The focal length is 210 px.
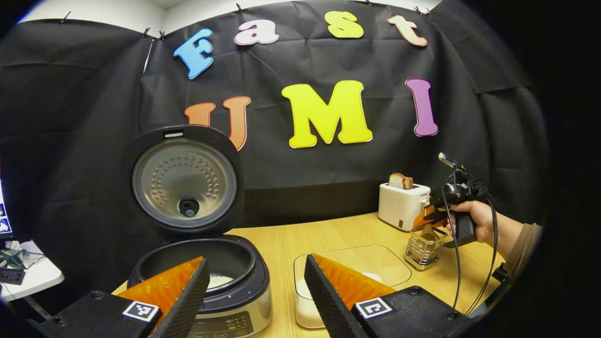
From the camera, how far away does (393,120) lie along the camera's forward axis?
0.748 metres

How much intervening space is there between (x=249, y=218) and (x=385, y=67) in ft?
3.128

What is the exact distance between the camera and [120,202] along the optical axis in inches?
23.27

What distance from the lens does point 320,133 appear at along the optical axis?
0.771m

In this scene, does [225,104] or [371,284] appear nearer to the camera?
[371,284]

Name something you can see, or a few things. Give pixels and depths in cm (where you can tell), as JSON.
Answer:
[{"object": "light wooden table", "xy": [336, 233], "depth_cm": 66.5}, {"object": "clear rice container", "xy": [361, 258]}, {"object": "rice cooker", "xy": [229, 299], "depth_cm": 16.8}, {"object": "small white side table", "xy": [36, 274]}, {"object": "wire chopstick holder", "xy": [423, 248]}]

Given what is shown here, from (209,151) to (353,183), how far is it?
2.049ft

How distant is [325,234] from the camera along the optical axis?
2.205 ft

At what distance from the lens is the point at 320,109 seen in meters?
0.760

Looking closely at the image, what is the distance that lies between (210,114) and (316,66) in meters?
0.509

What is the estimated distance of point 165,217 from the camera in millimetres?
289

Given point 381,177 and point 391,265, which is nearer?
point 391,265

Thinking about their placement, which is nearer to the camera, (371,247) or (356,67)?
(371,247)

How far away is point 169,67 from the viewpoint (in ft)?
2.445

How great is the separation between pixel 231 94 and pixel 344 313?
88.3 cm

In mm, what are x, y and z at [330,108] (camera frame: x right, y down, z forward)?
(127, -267, 757)

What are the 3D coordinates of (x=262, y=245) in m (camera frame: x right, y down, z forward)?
(-0.118, 0.287, 0.606)

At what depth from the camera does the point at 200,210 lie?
1.058 ft
